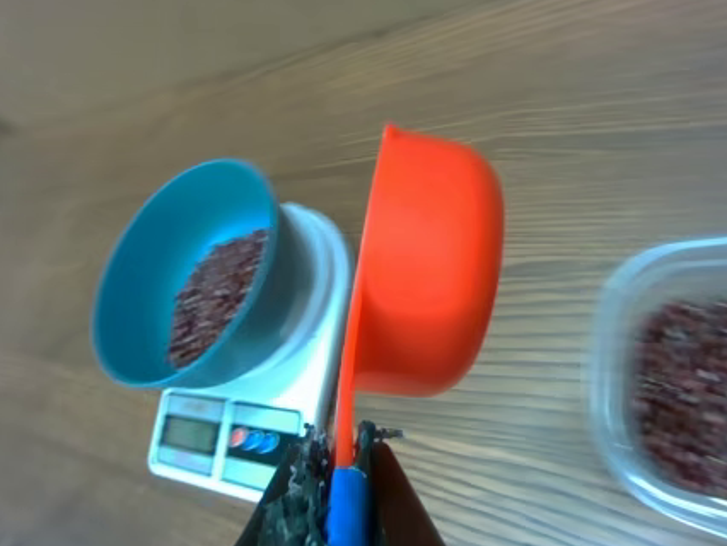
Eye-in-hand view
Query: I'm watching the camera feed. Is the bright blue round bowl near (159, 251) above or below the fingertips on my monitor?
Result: Above.
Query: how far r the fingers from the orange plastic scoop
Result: 44 millimeters.
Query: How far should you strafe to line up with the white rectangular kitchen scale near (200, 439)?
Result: 118 millimeters to the left.
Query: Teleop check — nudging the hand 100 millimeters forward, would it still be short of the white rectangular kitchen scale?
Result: Yes.
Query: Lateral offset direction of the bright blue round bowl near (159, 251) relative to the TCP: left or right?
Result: Left.
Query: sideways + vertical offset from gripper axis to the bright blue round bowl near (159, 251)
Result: 160 millimeters to the left; 102 millimeters down.
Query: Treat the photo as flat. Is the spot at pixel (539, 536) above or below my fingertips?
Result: Below.
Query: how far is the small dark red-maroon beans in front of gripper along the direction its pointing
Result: 303 millimeters.
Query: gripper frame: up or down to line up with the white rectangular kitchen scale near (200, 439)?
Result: Down.
